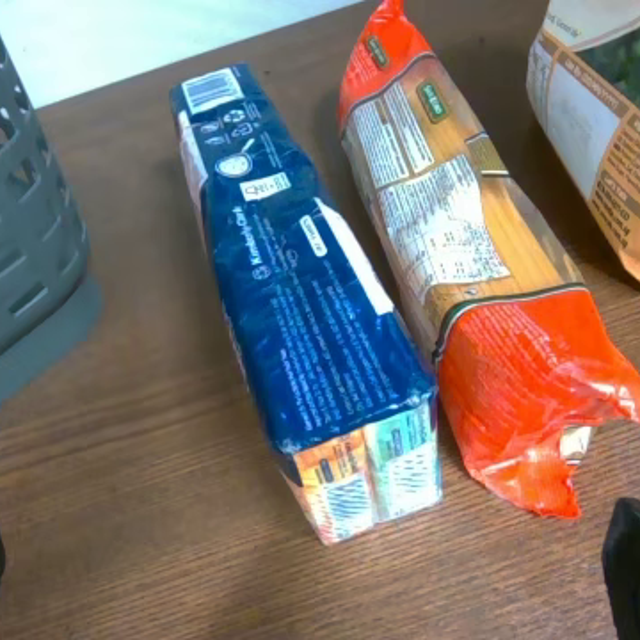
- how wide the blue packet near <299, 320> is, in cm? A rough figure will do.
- 6 centimeters.
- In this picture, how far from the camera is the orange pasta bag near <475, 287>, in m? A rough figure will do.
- 0.23 meters.
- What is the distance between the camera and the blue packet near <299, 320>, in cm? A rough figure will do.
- 20 centimeters.
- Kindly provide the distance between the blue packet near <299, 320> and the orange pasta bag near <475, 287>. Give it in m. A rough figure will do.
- 0.07 meters.
